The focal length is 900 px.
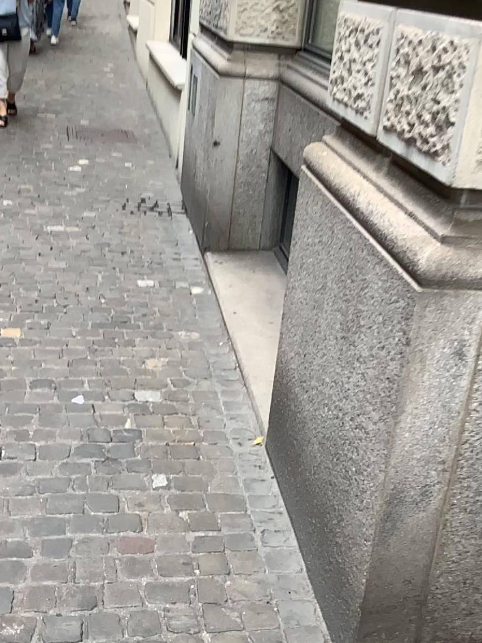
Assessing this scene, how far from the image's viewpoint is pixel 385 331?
184 cm

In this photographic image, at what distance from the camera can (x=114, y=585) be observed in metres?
2.19

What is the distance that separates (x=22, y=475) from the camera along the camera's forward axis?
261 centimetres

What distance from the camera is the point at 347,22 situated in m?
2.30

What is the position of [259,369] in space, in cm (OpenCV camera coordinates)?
(7, 19, 349)

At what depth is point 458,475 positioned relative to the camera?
5.89 ft

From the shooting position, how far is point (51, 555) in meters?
2.27

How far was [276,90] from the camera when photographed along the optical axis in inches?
181

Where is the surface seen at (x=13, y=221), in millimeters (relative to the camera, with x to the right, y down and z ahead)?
(-1216, -533, 4825)

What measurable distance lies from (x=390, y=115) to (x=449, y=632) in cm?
114

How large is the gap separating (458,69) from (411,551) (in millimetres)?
943

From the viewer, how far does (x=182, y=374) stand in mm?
3386

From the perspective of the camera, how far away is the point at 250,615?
6.98 feet

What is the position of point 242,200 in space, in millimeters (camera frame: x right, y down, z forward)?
(6, -641, 4796)

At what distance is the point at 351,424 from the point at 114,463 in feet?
3.38

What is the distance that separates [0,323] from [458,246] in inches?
97.2
